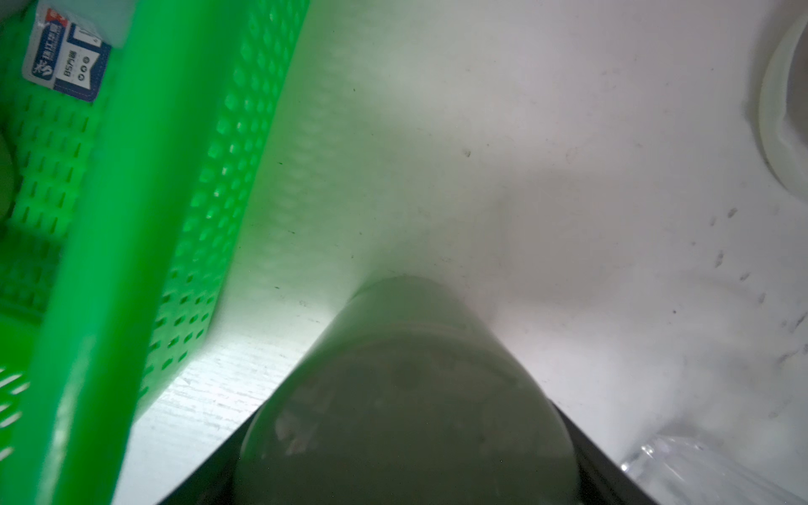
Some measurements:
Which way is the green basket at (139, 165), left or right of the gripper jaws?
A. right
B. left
B.
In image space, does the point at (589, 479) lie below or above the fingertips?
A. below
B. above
A.
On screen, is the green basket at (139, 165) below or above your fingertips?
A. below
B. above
B.
